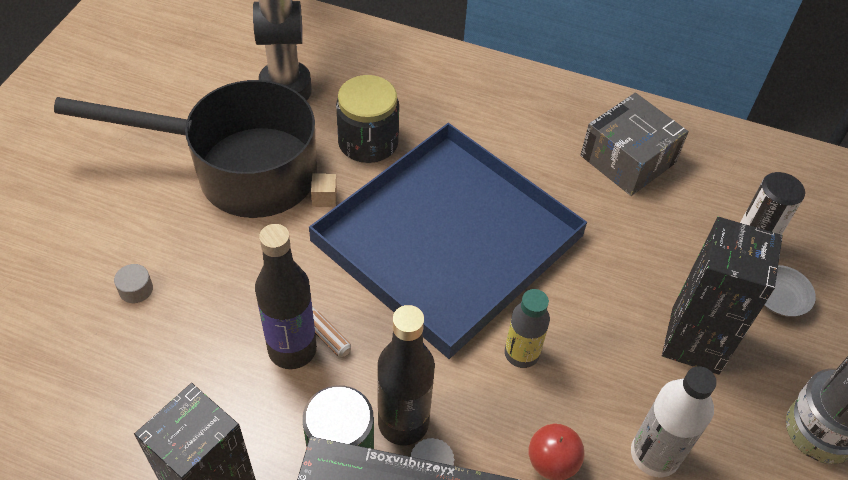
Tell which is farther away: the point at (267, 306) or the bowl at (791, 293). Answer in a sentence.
The bowl at (791, 293) sits farther back.

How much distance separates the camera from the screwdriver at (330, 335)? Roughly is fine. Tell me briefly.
109cm.

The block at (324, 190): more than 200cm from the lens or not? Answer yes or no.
No

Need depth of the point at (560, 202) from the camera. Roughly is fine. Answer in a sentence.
The point at (560, 202) sits about 125cm away.

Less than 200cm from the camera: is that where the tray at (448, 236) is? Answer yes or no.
Yes

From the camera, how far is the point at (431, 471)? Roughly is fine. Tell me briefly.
Depth: 74cm.

